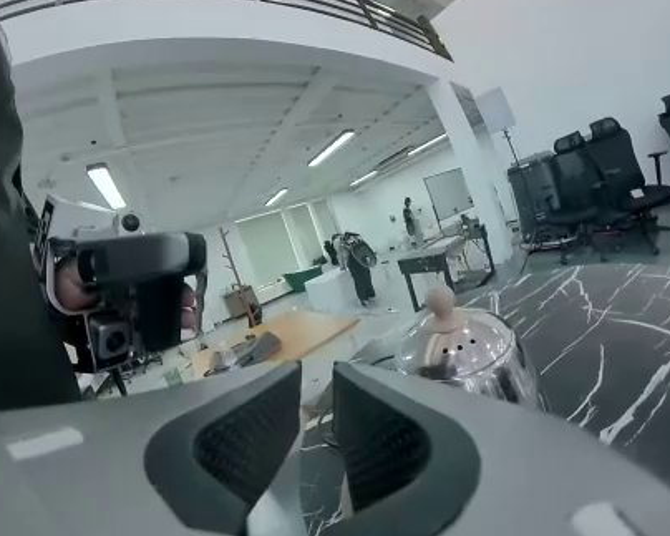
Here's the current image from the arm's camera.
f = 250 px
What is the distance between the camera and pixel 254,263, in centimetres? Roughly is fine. roughly 495cm
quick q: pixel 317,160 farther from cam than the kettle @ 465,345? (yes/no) yes
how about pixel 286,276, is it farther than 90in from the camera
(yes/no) yes
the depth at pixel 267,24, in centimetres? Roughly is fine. roughly 122cm
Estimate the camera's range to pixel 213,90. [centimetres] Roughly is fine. roughly 172cm
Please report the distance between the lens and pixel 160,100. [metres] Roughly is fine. roughly 1.53m
